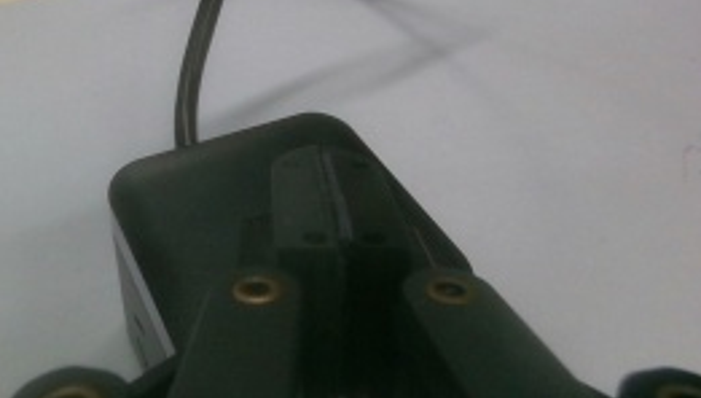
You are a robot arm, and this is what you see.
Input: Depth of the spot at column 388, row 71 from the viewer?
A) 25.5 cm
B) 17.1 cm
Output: A
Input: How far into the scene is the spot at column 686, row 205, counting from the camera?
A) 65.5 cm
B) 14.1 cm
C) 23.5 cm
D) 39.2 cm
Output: C
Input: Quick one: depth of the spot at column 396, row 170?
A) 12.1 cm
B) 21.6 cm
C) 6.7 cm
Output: B
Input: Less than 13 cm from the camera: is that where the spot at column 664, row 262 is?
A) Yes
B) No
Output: B
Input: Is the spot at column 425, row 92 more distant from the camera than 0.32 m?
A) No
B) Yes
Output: A
